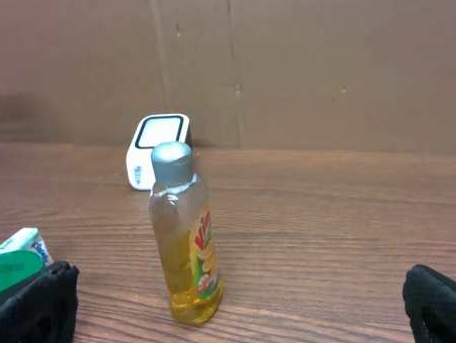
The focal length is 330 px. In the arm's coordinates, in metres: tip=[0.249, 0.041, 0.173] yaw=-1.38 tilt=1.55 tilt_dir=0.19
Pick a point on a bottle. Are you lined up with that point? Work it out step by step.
Bottle: pixel (178, 203)
Going straight down, the gripper lands: below the image
Gap right in the image ≈ -0.058 m
Gap up in the image ≈ 0.139 m
Image right, in the arm's axes = (cos(yaw), sin(yaw)) = (cos(-1.38), sin(-1.38)) = (0.190, -0.982)
Image up, in the arm's axes = (-sin(yaw), cos(yaw)) = (0.982, 0.190)
Move = gap right * image right + gap up * image up = -0.058 * (0.190, -0.982) + 0.139 * (0.982, 0.190) = (0.125, 0.083) m
New position = tip + move = (0.249, 0.041) + (0.125, 0.083) = (0.374, 0.124) m
Distance to move = sqrt(0.125^2 + 0.083^2) = 0.150 m
Lined up (within 0.02 m)? 0.150 >= 0.02, so no
